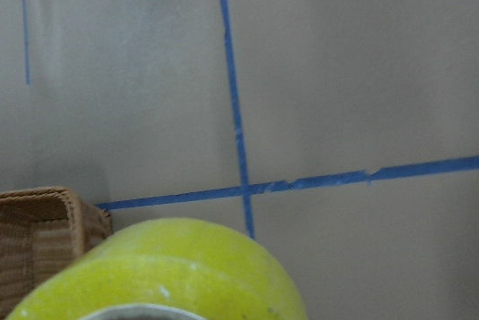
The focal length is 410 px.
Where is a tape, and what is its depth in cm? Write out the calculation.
Position in the image: (194, 273)
Opposite edges: (23, 299), (301, 299)
Size in pixels = 301 − 23 = 278 px
True size ≈ 8.0 cm
Depth = focal length × true size ÷ size in pixels = 410 × 8.0 ÷ 278 = 11.8 cm
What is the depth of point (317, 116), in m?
0.377
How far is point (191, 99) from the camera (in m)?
0.463
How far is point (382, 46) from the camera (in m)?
0.346
